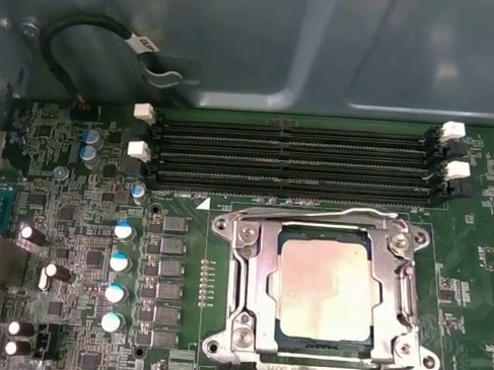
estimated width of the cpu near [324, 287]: 5 cm
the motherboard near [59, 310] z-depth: 18 cm
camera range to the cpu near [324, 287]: 18 cm
